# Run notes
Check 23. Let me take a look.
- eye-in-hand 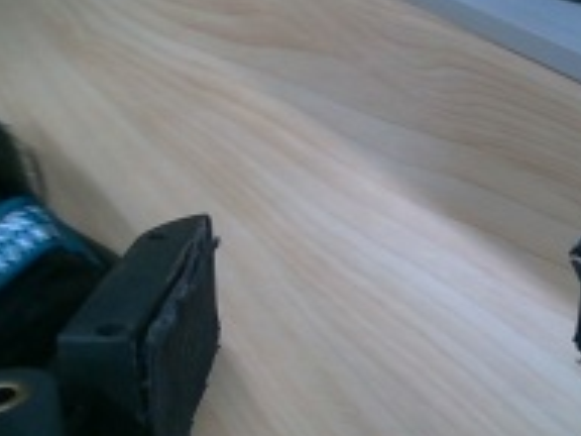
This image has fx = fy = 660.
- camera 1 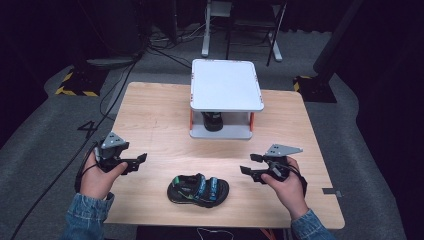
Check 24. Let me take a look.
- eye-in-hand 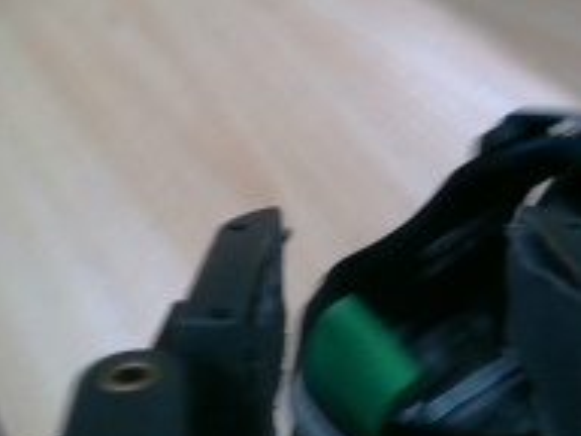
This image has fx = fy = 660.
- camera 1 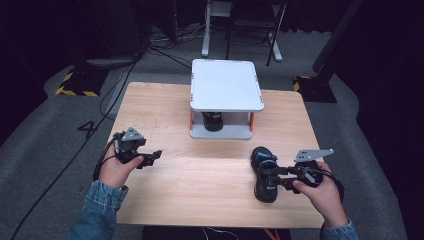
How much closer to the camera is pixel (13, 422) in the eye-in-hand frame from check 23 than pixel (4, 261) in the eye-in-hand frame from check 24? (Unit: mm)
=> 205 mm
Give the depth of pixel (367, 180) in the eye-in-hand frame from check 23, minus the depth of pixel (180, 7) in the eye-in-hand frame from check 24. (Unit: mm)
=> -71 mm
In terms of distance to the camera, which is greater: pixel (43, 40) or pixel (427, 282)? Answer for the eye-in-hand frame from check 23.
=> pixel (43, 40)
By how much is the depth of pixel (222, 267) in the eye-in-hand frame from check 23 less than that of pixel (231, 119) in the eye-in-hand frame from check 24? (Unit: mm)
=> 39 mm
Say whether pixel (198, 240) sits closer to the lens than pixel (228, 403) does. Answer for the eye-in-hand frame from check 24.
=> no
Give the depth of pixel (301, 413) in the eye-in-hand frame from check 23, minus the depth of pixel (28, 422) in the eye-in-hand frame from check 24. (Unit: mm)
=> -41 mm
